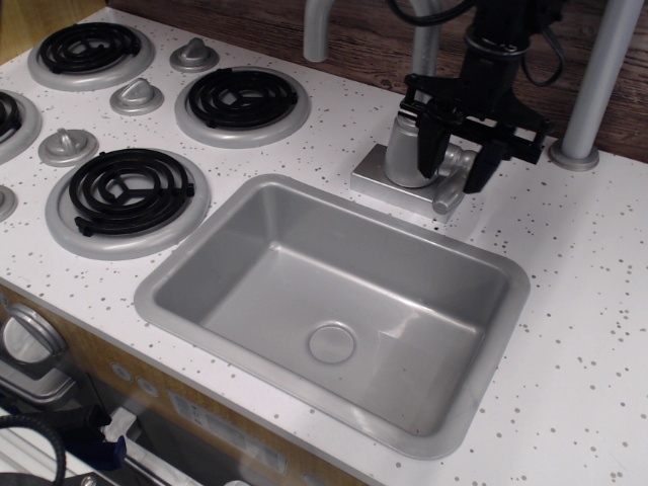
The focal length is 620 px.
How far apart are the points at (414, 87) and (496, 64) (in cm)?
6.4
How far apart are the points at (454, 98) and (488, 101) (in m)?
0.023
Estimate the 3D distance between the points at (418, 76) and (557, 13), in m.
0.095
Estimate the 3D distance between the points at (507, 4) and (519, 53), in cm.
3.0
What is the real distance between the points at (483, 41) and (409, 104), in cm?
7.4
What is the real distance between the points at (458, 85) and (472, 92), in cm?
1.0
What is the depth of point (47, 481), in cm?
26.0
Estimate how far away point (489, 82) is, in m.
0.382
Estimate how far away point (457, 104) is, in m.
0.402
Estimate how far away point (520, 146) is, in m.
0.405
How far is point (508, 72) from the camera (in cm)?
37.6
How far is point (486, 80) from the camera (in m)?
0.382
